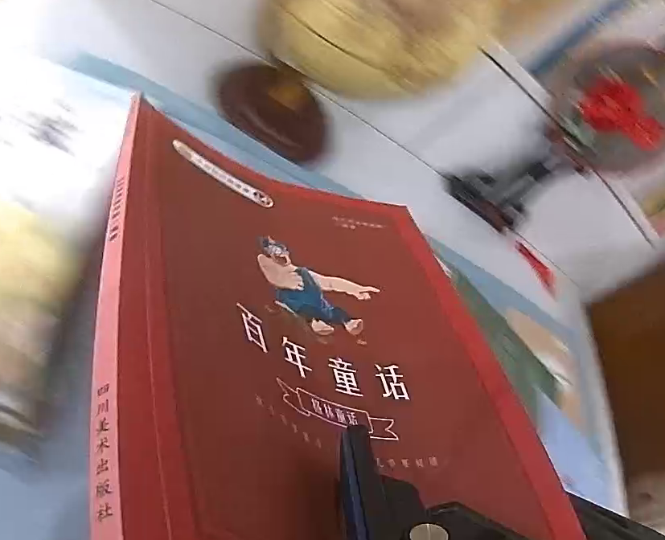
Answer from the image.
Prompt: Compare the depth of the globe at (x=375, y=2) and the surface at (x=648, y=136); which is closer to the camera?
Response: The globe at (x=375, y=2)

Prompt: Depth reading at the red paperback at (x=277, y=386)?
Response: 13.8cm

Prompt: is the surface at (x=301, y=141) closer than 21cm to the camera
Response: No

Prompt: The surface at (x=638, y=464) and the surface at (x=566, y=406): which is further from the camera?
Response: The surface at (x=638, y=464)

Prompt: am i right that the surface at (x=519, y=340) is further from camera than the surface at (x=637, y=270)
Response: No

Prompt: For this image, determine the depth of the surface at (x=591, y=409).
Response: 63.4cm

